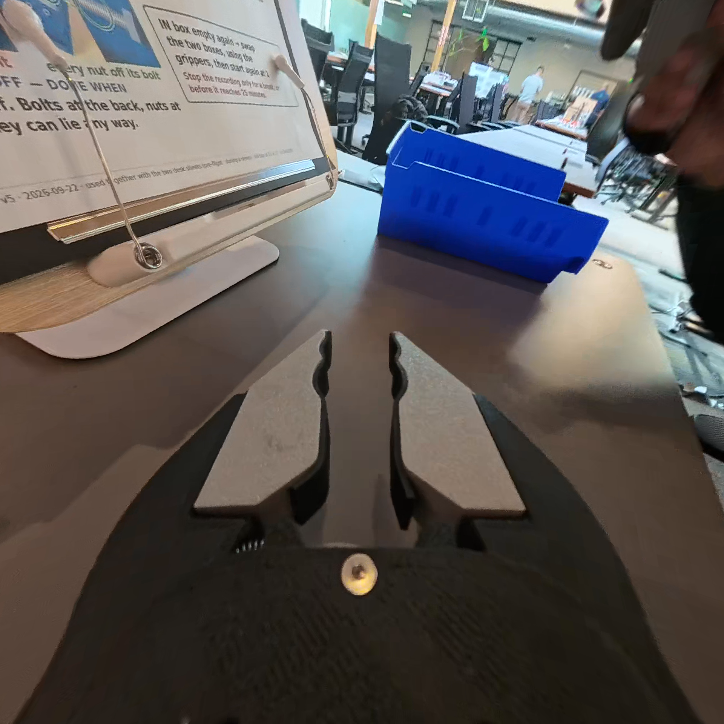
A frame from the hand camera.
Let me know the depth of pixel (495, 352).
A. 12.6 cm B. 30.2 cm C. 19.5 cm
B
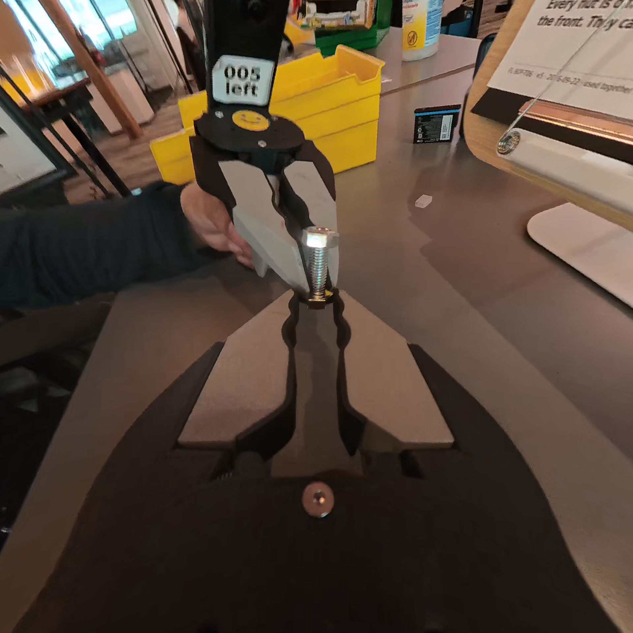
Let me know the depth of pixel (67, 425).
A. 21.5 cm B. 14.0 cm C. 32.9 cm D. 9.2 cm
A
